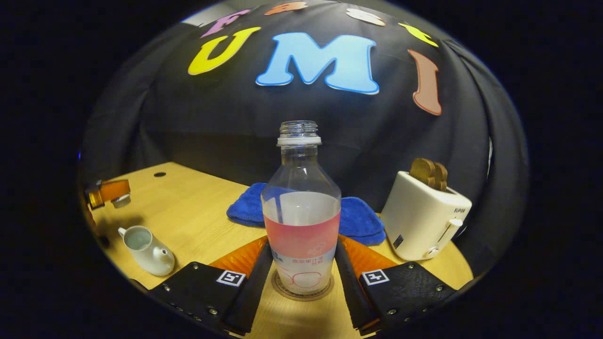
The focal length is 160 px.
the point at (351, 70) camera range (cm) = 32.2
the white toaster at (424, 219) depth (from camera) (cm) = 17.4
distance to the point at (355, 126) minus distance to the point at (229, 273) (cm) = 30.3
